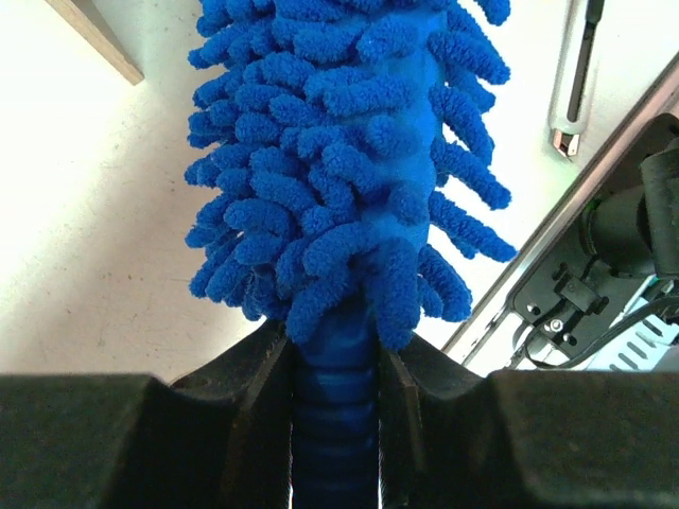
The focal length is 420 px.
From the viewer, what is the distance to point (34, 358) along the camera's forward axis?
31.9cm

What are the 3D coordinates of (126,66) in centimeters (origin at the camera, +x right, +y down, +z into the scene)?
(-16.0, -14.1, 31.1)

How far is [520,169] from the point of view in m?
0.329

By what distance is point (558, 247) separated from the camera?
12.45 inches

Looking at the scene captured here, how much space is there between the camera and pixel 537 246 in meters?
0.325

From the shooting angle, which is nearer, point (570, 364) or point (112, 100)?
point (570, 364)

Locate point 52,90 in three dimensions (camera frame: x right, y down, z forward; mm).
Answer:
(-232, -132, 333)

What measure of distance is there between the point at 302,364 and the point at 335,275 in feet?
0.081

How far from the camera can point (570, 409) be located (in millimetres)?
32

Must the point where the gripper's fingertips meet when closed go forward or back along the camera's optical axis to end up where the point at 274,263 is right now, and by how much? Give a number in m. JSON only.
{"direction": "back", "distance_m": 0.038}

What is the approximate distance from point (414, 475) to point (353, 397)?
43 mm

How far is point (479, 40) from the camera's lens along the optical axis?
10.8cm

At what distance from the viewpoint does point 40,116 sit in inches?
13.07

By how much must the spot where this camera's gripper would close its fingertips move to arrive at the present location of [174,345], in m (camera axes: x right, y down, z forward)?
(-0.126, 0.052, 0.170)

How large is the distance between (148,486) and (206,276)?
88 millimetres

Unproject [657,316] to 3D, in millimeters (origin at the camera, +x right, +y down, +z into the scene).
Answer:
(247, 49, 321)

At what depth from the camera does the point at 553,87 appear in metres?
0.334

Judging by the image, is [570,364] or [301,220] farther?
[570,364]

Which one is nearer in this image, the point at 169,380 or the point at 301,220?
the point at 301,220

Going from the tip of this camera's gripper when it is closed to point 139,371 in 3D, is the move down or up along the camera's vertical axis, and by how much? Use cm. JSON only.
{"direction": "down", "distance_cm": 7.3}

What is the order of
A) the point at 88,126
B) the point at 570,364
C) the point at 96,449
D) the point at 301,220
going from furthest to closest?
the point at 88,126
the point at 570,364
the point at 301,220
the point at 96,449

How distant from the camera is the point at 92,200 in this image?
1.075 ft

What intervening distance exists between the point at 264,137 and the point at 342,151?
0.97 inches

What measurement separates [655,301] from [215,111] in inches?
12.61

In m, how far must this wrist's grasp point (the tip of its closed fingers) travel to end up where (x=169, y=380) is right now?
0.226

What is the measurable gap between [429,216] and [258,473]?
6.7 cm

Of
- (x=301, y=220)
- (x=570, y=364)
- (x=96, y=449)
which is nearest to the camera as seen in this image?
(x=96, y=449)
